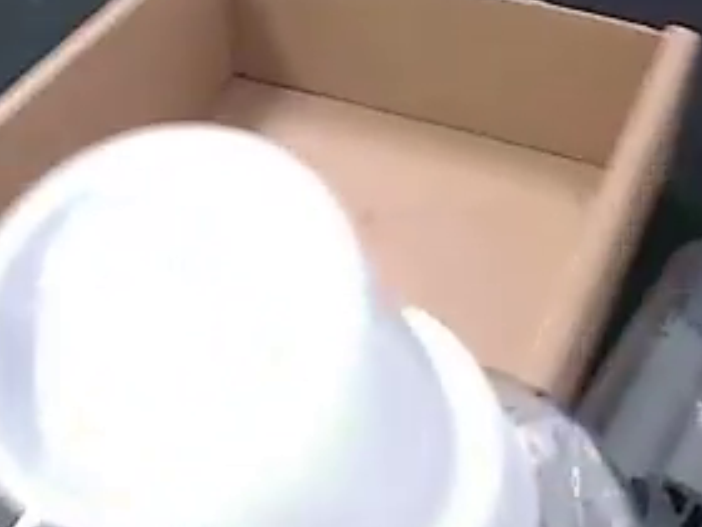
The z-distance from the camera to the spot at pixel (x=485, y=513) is 9.1 cm.
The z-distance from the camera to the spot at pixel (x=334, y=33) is 34.3 cm.
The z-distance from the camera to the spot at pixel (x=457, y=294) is 29.3 cm.
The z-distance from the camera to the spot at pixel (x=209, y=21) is 34.9 cm.
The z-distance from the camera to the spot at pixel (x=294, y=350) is 6.7 cm.
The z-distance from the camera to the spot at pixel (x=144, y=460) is 6.7 cm.
